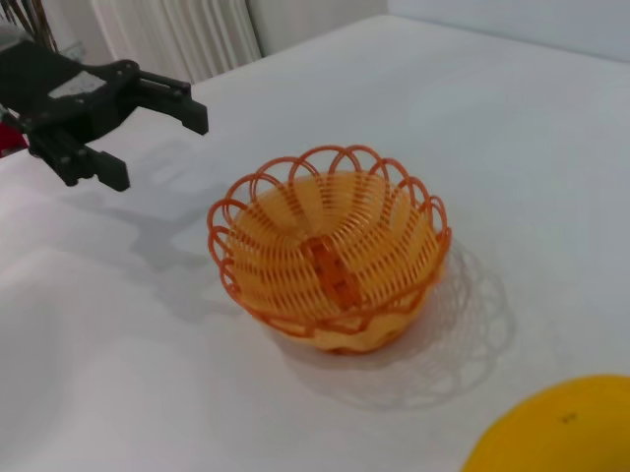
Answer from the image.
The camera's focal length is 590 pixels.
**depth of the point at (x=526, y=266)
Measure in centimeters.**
about 32.3 cm

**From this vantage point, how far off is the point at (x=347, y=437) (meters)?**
about 0.259 m

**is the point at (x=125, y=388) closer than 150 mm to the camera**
no

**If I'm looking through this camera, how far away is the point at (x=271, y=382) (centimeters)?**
about 29.8 cm

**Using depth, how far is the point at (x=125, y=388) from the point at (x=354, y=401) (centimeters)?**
about 12.9 cm

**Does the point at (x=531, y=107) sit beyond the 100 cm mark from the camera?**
no

